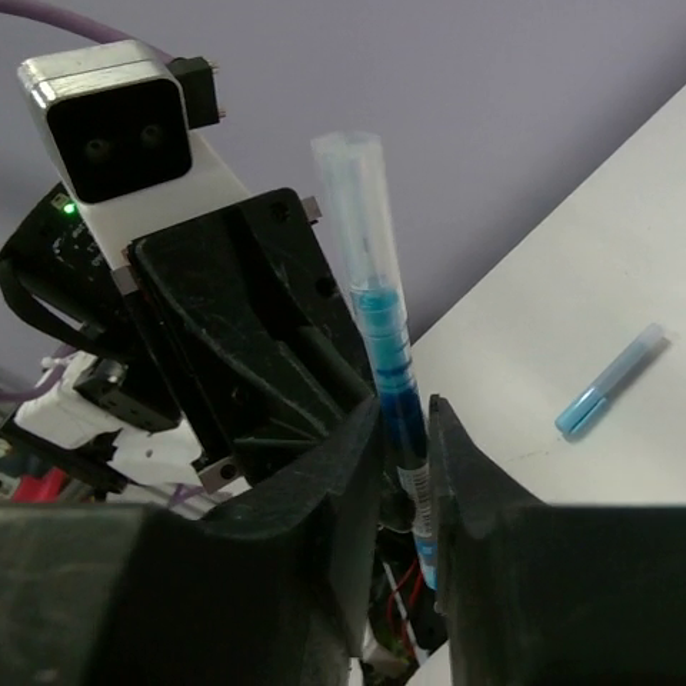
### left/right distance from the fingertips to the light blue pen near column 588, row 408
right by 135 millimetres

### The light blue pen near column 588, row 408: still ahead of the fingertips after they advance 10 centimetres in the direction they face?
yes

